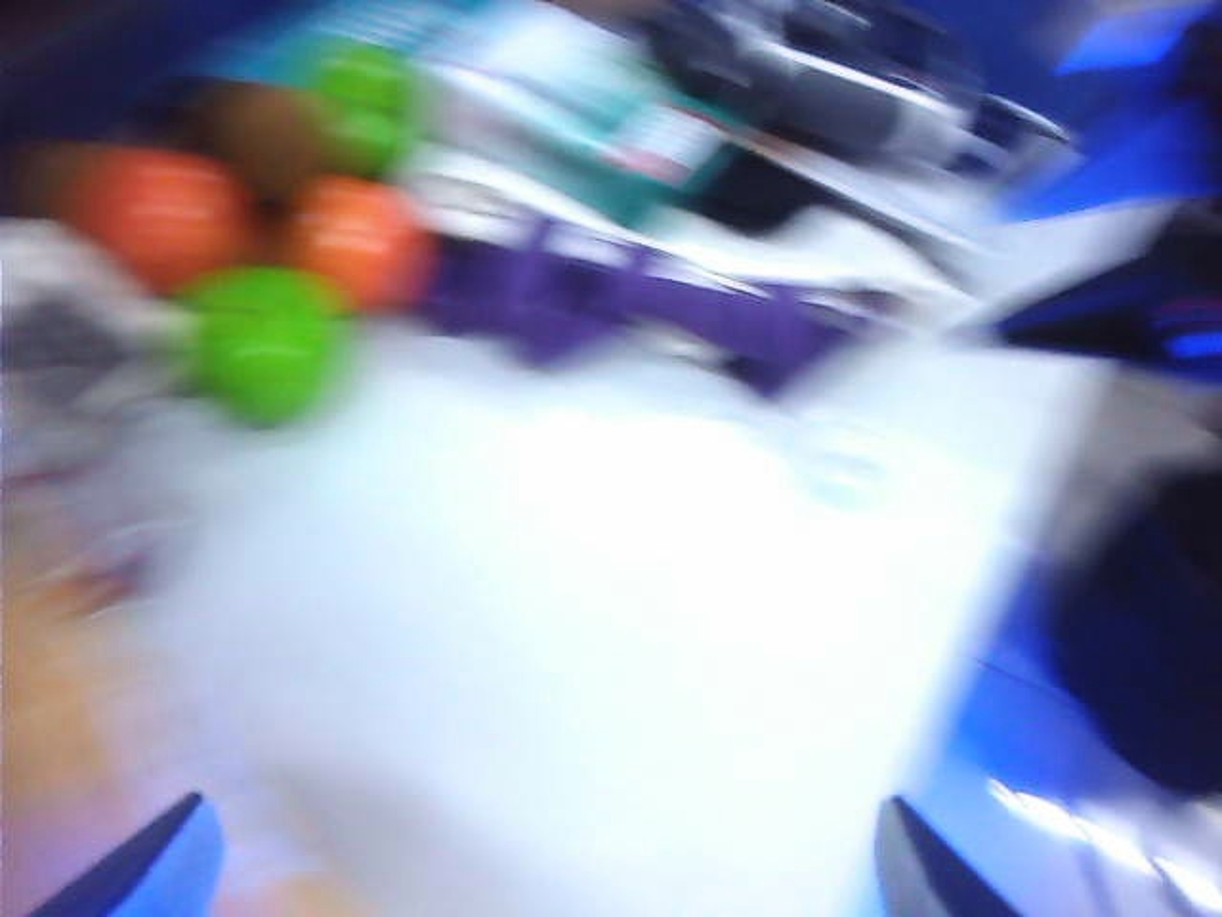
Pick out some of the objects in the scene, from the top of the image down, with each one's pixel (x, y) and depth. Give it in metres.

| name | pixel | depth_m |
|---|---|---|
| green ball | [367, 75] | 0.487 |
| brown ball | [273, 138] | 0.440 |
| green ball | [365, 142] | 0.491 |
| orange ball | [172, 218] | 0.439 |
| orange ball | [365, 237] | 0.476 |
| purple plastic part | [550, 306] | 0.478 |
| green ball | [266, 342] | 0.426 |

